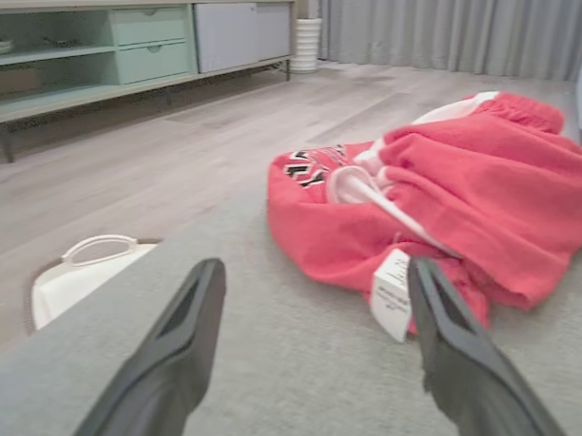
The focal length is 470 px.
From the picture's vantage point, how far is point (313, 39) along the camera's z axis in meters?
3.281

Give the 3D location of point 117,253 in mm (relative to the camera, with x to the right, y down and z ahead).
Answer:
(-300, 62, 819)

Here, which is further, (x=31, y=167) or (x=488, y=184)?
(x=31, y=167)

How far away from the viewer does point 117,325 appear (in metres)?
0.287

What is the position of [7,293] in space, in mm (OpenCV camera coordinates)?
(-582, 157, 968)

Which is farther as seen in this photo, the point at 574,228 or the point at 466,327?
the point at 574,228

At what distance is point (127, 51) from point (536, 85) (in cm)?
256.8

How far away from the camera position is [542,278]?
24.8 cm

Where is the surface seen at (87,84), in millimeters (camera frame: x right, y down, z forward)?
(-851, -563, 2009)

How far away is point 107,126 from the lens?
2074mm

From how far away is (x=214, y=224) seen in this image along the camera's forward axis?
40.6 cm

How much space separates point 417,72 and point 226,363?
3537 mm

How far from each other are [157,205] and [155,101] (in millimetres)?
1354

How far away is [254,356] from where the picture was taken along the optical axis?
0.248 m

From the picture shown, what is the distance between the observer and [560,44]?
10.402 ft

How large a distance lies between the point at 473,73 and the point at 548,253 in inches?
143.48

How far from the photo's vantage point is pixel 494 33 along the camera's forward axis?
334.7 cm

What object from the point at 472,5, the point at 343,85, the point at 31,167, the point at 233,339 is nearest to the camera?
the point at 233,339

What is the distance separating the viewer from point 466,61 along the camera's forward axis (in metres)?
3.501

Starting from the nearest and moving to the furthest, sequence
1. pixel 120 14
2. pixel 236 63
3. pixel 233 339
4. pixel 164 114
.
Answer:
pixel 233 339
pixel 120 14
pixel 164 114
pixel 236 63

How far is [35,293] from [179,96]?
2044 millimetres

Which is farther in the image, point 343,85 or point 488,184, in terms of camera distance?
point 343,85

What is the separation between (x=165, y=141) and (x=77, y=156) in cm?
32.9
